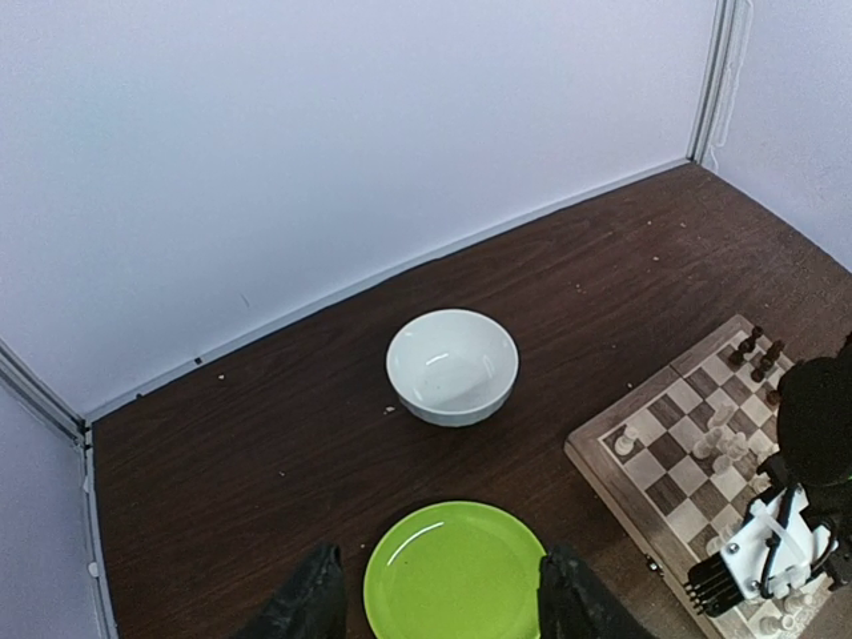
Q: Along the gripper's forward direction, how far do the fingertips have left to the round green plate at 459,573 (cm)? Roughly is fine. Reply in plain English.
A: In the gripper's forward direction, the gap from the tips to the round green plate at 459,573 measures 16 cm.
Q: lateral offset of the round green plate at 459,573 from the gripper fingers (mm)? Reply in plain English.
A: The lateral shift required before the jaws line up with the round green plate at 459,573 is 15 mm to the right.
